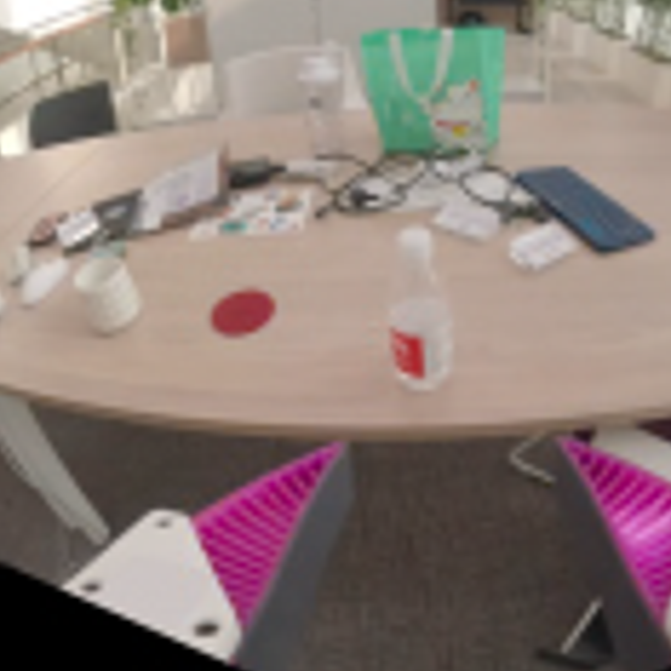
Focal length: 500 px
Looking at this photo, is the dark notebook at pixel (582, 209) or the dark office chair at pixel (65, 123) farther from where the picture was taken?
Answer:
The dark office chair.
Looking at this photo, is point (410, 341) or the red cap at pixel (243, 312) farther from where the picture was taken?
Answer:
The red cap at pixel (243, 312).
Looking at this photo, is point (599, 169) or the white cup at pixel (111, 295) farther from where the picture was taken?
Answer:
Point (599, 169).
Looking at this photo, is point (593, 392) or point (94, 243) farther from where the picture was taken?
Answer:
Point (94, 243).
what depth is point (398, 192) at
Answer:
Approximately 83.5 cm.
